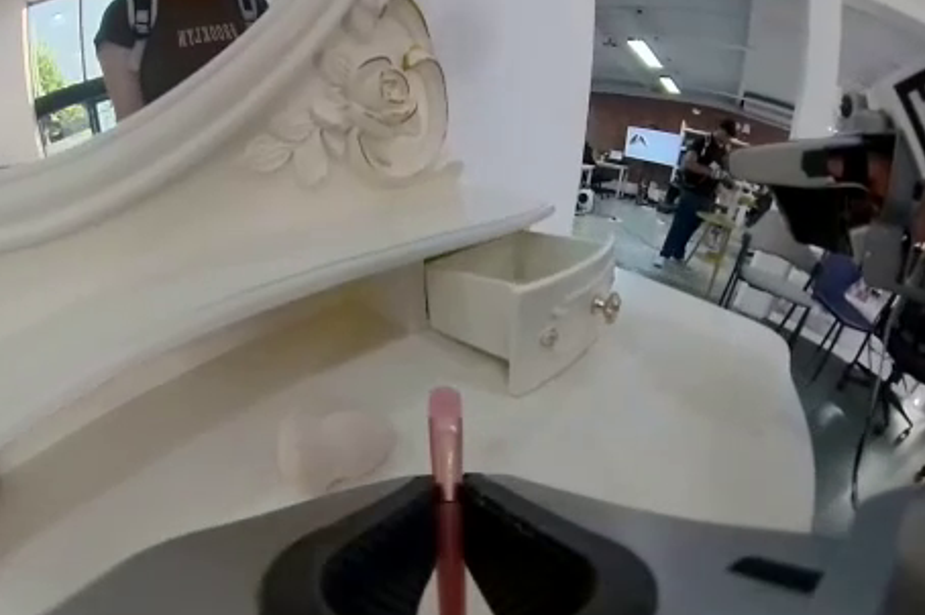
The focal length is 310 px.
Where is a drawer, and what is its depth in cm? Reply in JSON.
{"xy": [528, 300], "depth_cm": 16.9}
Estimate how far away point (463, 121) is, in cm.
38.4
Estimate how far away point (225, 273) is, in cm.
15.5
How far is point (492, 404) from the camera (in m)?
0.191
